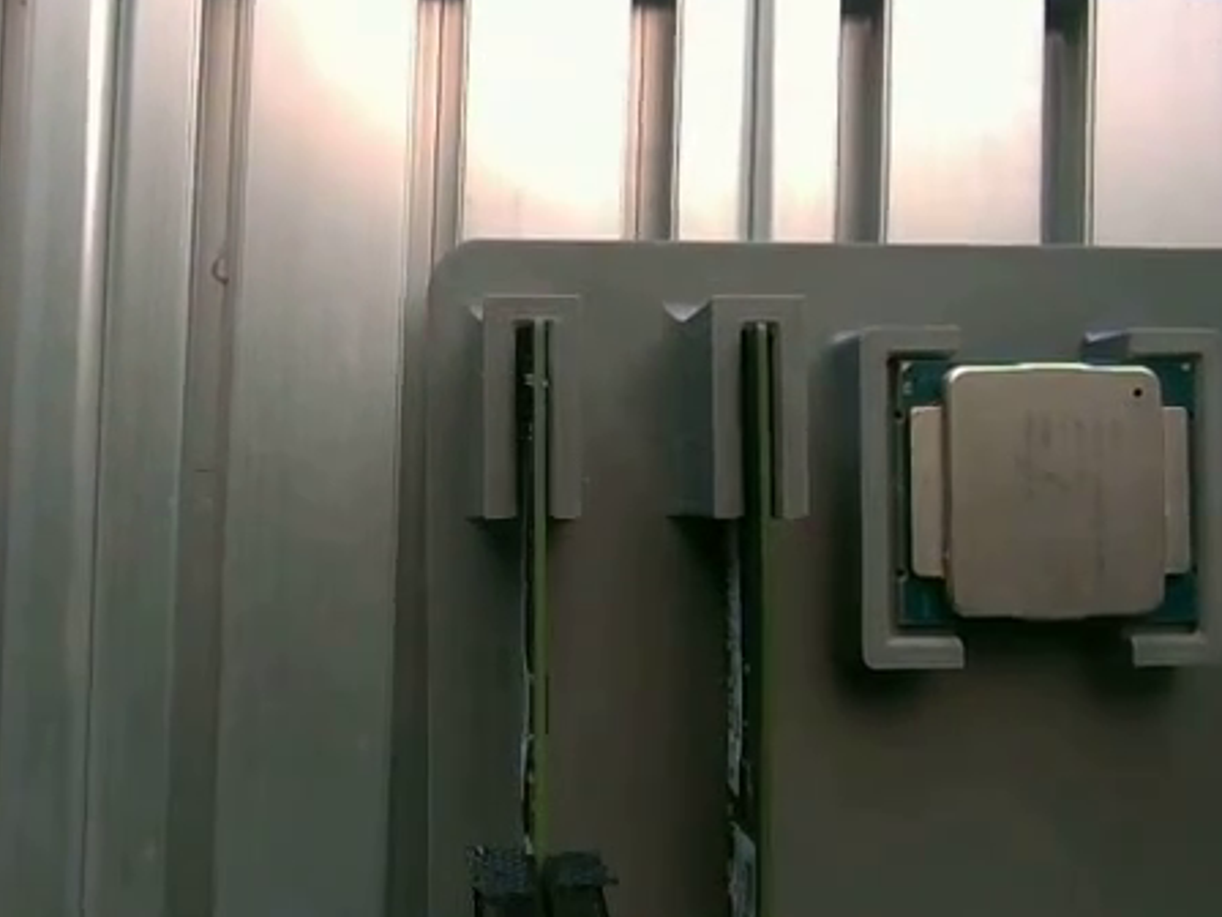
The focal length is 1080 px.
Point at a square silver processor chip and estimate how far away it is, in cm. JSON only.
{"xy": [1054, 451], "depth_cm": 18.0}
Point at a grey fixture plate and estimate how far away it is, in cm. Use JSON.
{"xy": [1029, 833], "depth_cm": 19.3}
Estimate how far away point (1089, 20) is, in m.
0.205
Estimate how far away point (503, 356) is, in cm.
17.0
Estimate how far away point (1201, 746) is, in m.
0.195
